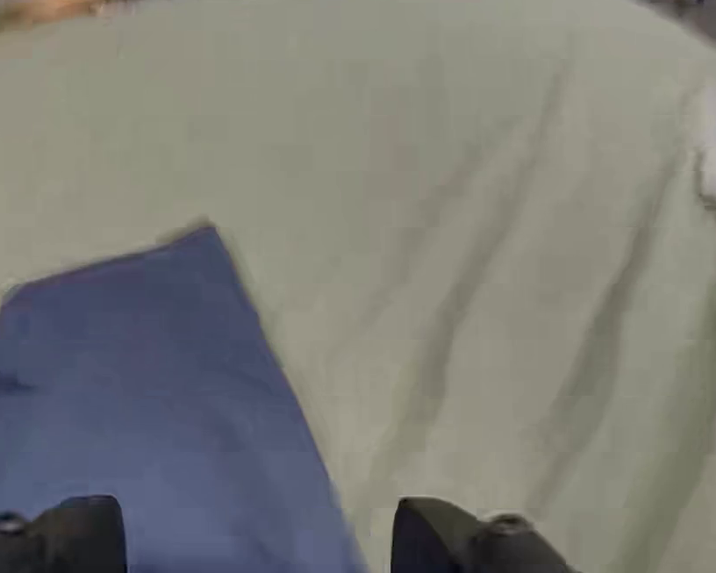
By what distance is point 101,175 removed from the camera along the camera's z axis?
12.80 inches

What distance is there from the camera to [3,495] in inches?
6.46

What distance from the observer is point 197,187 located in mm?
314

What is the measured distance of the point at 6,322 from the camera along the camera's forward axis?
8.84 inches

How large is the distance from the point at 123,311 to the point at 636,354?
10.31 inches

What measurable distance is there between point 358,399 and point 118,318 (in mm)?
125

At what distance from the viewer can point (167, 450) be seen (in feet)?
0.611

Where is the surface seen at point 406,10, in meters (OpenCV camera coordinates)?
(0.072, -0.335, 0.557)

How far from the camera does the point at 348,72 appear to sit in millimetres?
428

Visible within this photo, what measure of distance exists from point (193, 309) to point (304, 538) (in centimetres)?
12.1

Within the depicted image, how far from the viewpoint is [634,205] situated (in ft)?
1.015

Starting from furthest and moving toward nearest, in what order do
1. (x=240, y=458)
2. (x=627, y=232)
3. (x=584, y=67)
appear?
(x=584, y=67), (x=627, y=232), (x=240, y=458)

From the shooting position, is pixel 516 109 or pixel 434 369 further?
pixel 516 109

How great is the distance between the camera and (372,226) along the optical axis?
289mm

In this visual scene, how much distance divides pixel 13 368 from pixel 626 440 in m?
0.296

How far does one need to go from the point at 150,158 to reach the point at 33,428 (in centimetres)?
22.3

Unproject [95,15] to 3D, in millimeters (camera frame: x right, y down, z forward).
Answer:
(-393, -433, 630)

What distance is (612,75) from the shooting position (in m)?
0.450

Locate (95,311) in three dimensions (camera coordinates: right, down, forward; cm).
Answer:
(-13.3, 1.3, 23.0)

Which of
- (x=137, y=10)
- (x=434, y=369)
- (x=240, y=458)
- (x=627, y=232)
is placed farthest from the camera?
(x=137, y=10)

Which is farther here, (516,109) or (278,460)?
(516,109)

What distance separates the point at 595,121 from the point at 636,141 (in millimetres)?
39

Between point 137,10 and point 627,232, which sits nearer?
point 627,232
